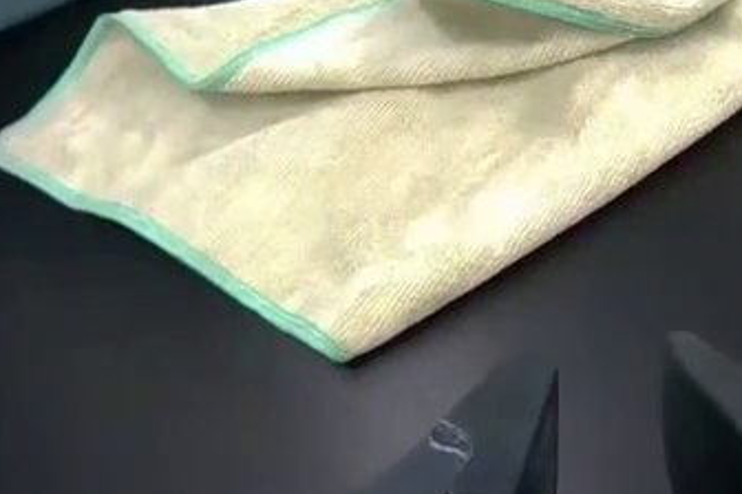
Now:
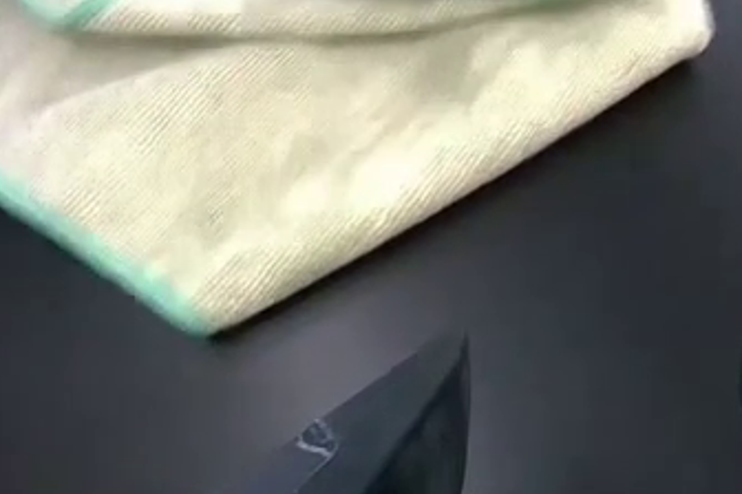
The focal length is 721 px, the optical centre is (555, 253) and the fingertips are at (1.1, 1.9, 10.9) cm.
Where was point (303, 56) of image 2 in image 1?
[416, 101]
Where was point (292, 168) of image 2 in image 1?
[413, 205]
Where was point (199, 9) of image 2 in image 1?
[322, 65]
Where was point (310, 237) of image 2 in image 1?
[434, 267]
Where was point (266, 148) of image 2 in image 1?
[387, 188]
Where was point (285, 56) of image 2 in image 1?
[400, 102]
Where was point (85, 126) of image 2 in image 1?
[226, 177]
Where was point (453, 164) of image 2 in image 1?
[564, 194]
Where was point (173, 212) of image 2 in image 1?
[306, 250]
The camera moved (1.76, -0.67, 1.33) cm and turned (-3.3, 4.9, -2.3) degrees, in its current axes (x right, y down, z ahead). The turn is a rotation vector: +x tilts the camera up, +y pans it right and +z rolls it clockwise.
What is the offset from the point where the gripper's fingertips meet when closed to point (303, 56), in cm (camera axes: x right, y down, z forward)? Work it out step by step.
Same point in image 1: (416, 101)
Lens distortion: small
Corrected for the turn = (416, 101) rotated by (3.3, -4.9, 2.3) degrees = (356, 47)
Parallax in x = 356 − 303 = 53 px
Pixels from centre = 356 − 555 = -199 px
Depth = (focal length × move right − pixels from centre × move ahead) ÷ parallax = (721 × 1.76 − (-199) × 1.33) ÷ 53 = (1268.96 − (-264.67)) ÷ 53 = 1533.63 ÷ 53 = 28.9 cm
Right of the camera = (x − centre x) × depth ÷ focal length = (303 − 555) × 28.9 ÷ 721 = -10.1 cm
Down from the camera = (y − centre y) × depth ÷ focal length = (56 − 253) × 28.9 ÷ 721 = -7.9 cm
Offset = (right, down, depth) − fingertips = (-10.1, -7.9, 28.9) − (1.1, 1.9, 10.9) = (-11.2, -9.8, 18.0) cm
Between the fingers? no
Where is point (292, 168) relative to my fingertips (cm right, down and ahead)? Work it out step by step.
Same point in image 1: (413, 205)
Lens distortion: small
Corrected for the turn = (413, 205) rotated by (3.3, -4.9, 2.3) degrees = (350, 155)
Parallax in x = 350 − 292 = 58 px
Pixels from centre = 350 − 555 = -205 px
Depth = (focal length × move right − pixels from centre × move ahead) ÷ parallax = (721 × 1.76 − (-205) × 1.33) ÷ 58 = (1268.96 − (-272.65)) ÷ 58 = 1541.61 ÷ 58 = 26.6 cm
Right of the camera = (x − centre x) × depth ÷ focal length = (292 − 555) × 26.6 ÷ 721 = -9.7 cm
Down from the camera = (y − centre y) × depth ÷ focal length = (168 − 253) × 26.6 ÷ 721 = -3.1 cm
Offset = (right, down, depth) − fingertips = (-9.7, -3.1, 26.6) − (1.1, 1.9, 10.9) = (-10.8, -5.0, 15.7) cm
Between the fingers? no
